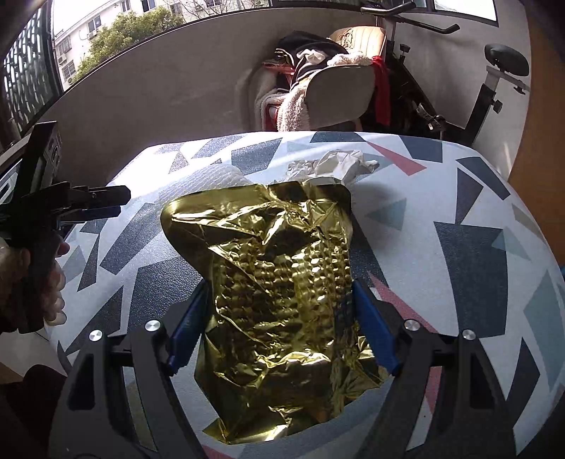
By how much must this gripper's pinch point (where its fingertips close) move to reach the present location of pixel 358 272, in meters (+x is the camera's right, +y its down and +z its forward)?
(0.068, 0.006, 0.059)

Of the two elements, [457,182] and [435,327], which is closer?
[435,327]

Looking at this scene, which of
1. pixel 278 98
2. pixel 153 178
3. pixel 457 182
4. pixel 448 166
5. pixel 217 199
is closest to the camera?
pixel 217 199

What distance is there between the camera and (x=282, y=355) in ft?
0.263

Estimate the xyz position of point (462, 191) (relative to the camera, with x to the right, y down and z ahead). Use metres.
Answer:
(0.266, -0.052, 0.238)

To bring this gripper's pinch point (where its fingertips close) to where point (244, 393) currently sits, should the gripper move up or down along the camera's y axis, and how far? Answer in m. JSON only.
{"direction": "down", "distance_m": 0.037}

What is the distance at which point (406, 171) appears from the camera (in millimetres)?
289

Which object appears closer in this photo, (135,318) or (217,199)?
(217,199)

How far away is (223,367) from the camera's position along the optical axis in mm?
79

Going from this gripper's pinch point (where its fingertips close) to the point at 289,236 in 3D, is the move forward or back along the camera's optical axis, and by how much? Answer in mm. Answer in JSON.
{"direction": "back", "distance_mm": 27}

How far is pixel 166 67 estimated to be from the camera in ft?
2.542

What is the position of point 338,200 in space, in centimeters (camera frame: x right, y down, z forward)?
(3.2, -1.5, 12.3)

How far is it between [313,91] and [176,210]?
710 mm

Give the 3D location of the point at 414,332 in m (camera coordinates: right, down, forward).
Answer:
(0.049, 0.040, 0.063)

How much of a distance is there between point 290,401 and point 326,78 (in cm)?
80.9

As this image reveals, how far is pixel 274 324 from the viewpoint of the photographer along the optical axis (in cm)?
8.7

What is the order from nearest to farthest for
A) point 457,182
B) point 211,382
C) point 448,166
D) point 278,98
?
point 211,382 < point 457,182 < point 448,166 < point 278,98

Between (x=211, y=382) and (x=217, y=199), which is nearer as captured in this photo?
(x=211, y=382)

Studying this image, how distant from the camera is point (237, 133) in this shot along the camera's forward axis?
1.175 meters

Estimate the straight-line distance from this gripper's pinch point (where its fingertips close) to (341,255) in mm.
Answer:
43

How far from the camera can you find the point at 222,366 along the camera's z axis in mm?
79

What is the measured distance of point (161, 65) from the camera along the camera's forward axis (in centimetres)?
75.6

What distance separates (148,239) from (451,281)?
375 mm

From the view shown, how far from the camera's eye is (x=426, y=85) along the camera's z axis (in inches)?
34.07

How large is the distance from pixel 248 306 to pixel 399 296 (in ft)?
0.456

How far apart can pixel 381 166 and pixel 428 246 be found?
0.161 meters

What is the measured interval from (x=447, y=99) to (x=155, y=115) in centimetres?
160.1
